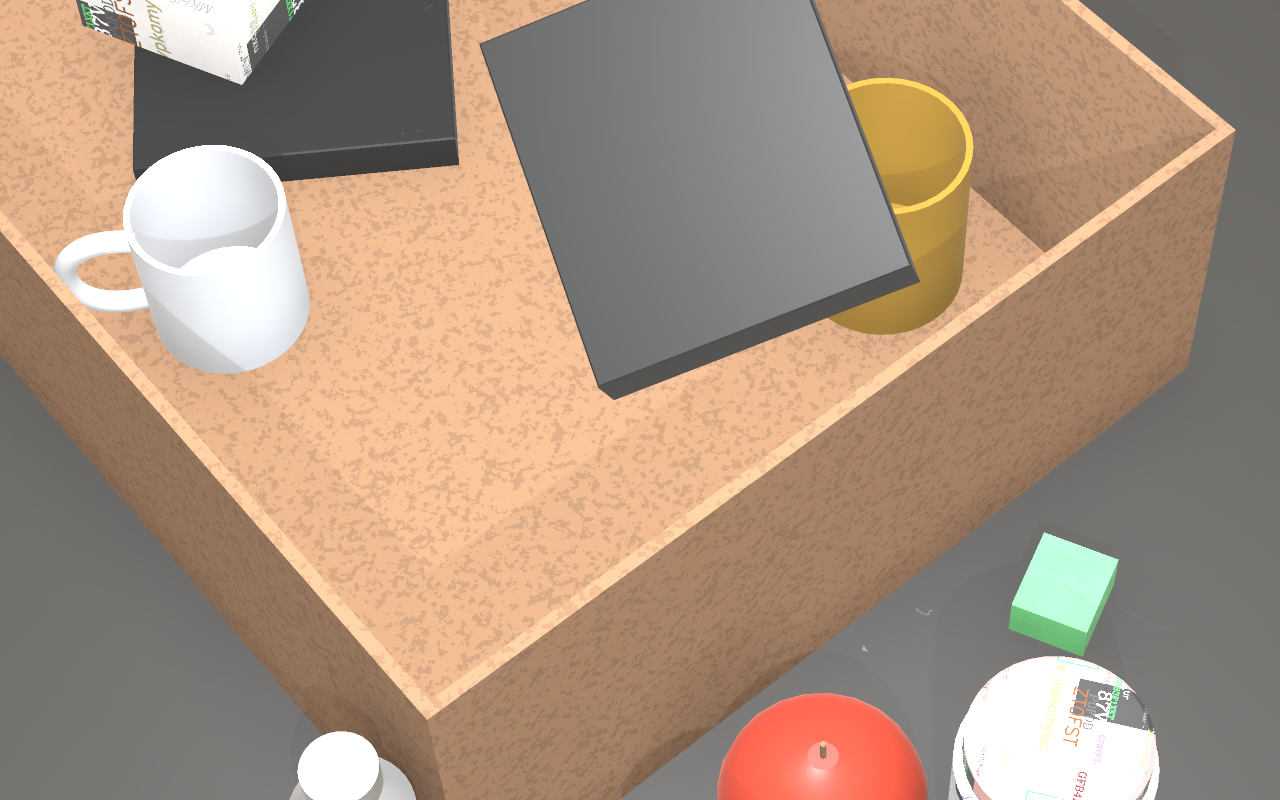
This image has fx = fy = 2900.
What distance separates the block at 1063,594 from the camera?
Around 1.20 meters
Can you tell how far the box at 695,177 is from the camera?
Around 1.21 meters
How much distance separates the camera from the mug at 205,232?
Around 1.33 meters
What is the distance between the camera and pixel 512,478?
Around 1.27 meters
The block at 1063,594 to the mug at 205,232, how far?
Around 0.42 meters
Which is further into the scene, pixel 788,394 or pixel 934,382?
Pixel 788,394
